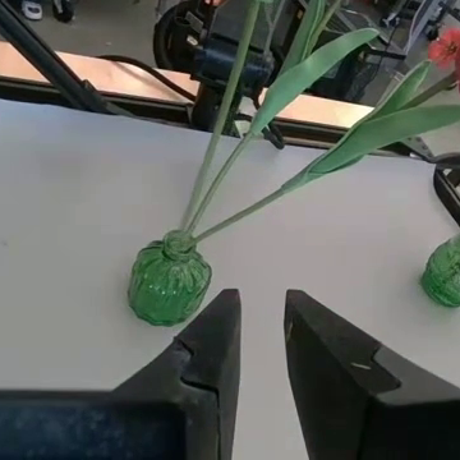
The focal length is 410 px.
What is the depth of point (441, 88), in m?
0.189
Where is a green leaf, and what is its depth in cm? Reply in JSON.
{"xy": [302, 76], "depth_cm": 27.4}
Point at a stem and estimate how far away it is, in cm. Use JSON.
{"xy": [281, 191], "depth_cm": 25.8}
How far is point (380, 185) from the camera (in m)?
0.591
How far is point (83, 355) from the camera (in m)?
0.324
